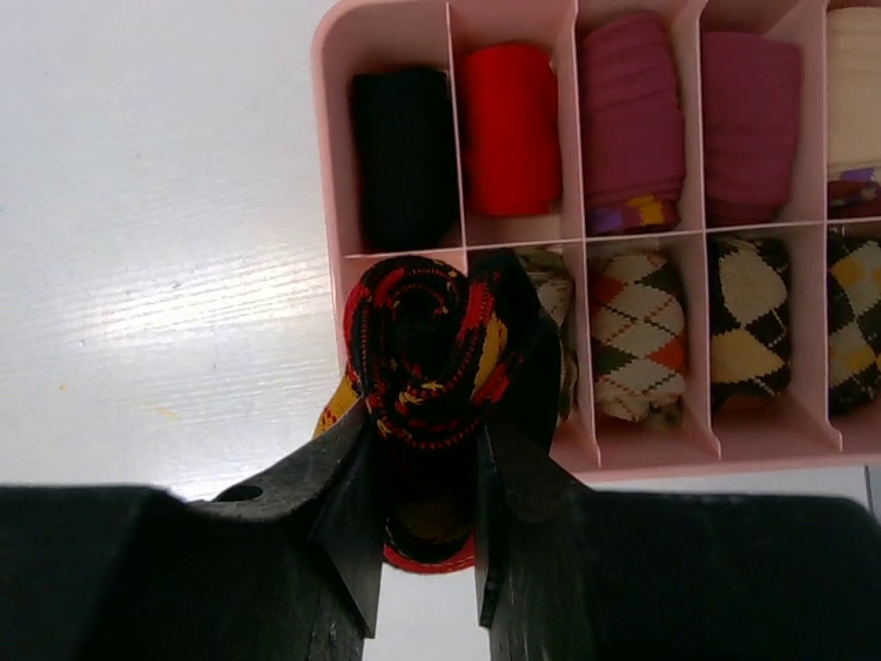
**Question:** Moving the red roll at (511, 123) so it sits at the rolled black-red-orange sock: farther from the camera, or closer to the camera? Answer in JSON.
**Answer:** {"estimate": "closer"}

**Question:** Answer farther or closer: relative to the camera, which way must the rolled black-red-orange sock move to reach the pink tray at (329, 137)? Answer in JSON.
**Answer:** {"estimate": "farther"}

**Question:** Compared with the pink tray at (329, 137), is the red roll at (511, 123) further right or left in the photo? Answer in JSON.
**Answer:** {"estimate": "right"}

**Question:** To land on the rolled black-red-orange sock, should the red roll at (511, 123) move up or down on screen? Answer in JSON.
**Answer:** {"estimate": "down"}

**Question:** Quick check: is the red roll at (511, 123) too wide for fingers that open to 120 millimeters? Answer in JSON.
**Answer:** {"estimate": false}

**Question:** Is the rolled black-red-orange sock farther from the camera than the plain black roll at (402, 152)? Answer farther if so, closer if not. Answer in JSON.
**Answer:** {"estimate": "closer"}

